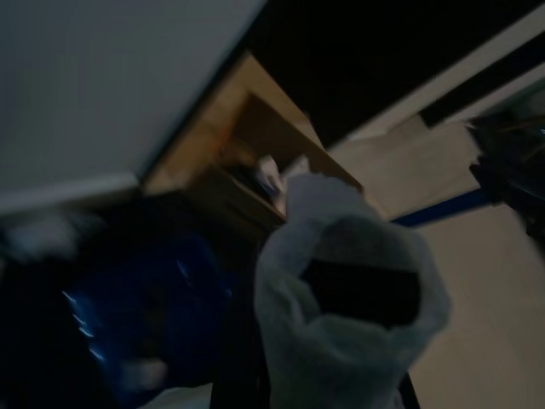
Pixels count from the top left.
1. depth of pixel (436, 75) relative to pixel (211, 262), how much more
Tell me briefly.
Approximately 258 millimetres.
2. Where along the depth axis is pixel (294, 314), counting from the camera? Answer in a sentence.
The depth is 71 millimetres.
3. Distance from camera to pixel (304, 394): does it exceed 42 millimetres? Answer yes or no.
Yes.
4. Roughly how far is pixel (436, 75) from pixel (211, 262) in the actual scene? Tell me briefly.
770 millimetres
5. What's the z-distance of pixel (155, 136) from the camera? Tell me briefly.
Depth: 509 millimetres.
